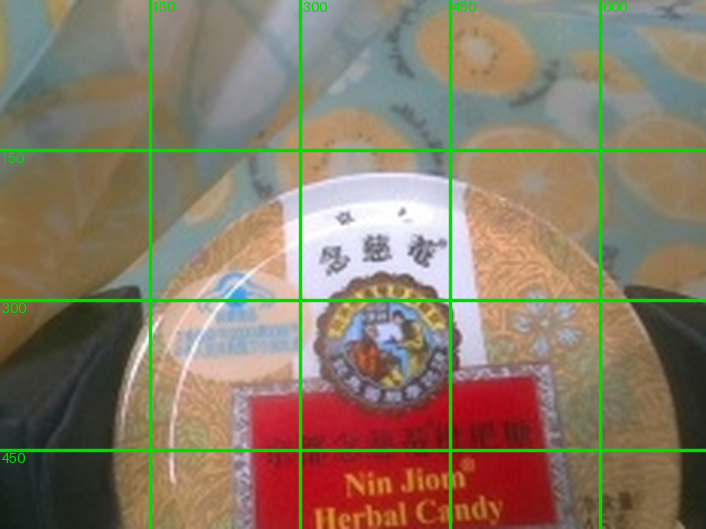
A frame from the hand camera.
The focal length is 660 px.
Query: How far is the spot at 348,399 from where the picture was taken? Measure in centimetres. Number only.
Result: 7.0
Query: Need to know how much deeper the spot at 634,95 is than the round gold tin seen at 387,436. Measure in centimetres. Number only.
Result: 18.3
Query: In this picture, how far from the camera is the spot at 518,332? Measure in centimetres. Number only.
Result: 7.4
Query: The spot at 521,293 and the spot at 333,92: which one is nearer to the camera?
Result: spot at 521,293
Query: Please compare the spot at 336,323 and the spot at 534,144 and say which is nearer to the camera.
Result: spot at 336,323
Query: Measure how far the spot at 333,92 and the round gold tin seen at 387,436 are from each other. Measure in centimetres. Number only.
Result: 18.1
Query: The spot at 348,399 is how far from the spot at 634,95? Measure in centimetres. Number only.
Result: 22.3
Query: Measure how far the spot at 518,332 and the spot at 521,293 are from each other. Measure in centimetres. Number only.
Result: 0.5
